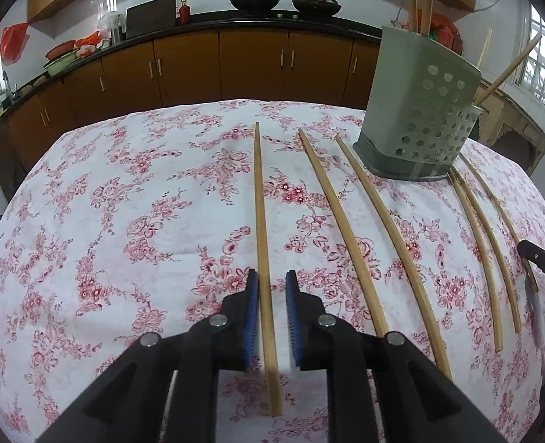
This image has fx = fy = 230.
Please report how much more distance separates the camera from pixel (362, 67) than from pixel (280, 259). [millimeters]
921 mm
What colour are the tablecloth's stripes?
It has reddish-pink flowers, not stripes
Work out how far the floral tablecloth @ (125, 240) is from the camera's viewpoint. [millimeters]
141 mm
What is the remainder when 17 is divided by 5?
The remainder is 2.
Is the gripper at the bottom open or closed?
It is open, with a gap between its fingers.
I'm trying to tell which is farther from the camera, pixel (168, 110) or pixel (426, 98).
Pixel (168, 110)
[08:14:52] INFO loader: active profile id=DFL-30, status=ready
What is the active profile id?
The active profile id is DFL-30.
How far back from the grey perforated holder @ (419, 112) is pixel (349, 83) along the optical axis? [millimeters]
1006 mm
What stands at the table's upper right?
A grey-green perforated holder
